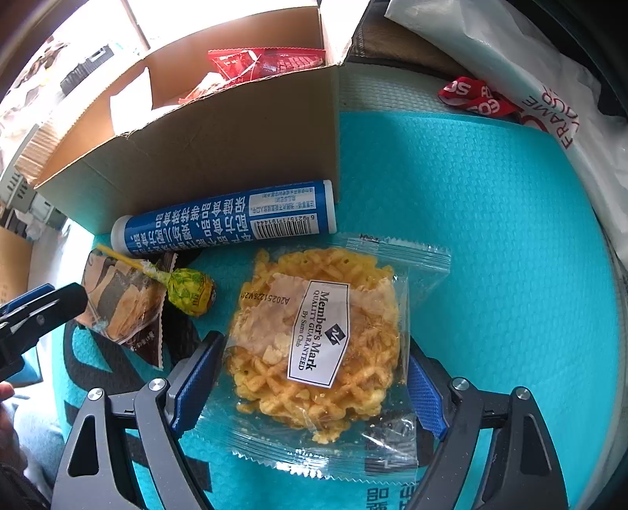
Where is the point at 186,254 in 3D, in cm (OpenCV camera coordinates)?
(-8.5, -0.9, 15.2)

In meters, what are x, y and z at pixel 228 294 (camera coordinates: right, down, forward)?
(-0.049, 0.016, 0.140)

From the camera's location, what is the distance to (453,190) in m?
0.147

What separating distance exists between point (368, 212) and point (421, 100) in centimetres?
17.0

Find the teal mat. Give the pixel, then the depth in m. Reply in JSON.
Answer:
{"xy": [490, 235], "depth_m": 0.134}

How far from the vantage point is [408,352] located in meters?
0.092

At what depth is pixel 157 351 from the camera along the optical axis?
0.388 feet

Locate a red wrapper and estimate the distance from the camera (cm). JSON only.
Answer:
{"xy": [478, 98], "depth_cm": 17.6}

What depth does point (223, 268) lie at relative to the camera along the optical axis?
0.478 ft

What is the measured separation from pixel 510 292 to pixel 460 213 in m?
0.065

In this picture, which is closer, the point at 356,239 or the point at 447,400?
the point at 447,400

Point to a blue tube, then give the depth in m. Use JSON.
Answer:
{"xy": [223, 227], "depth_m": 0.128}

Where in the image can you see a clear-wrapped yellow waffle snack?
[314,341]

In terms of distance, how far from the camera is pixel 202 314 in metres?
0.138

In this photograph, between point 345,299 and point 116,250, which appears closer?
point 345,299

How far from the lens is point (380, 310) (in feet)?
0.309

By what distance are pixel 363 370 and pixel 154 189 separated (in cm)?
16.7

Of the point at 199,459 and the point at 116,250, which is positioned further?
the point at 116,250

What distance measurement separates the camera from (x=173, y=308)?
0.140m

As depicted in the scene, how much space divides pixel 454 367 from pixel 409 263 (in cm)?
6.8

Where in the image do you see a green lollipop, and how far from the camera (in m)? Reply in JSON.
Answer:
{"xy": [190, 292], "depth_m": 0.119}

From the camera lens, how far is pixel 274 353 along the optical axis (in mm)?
93

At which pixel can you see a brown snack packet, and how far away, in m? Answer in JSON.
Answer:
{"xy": [125, 306], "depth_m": 0.120}
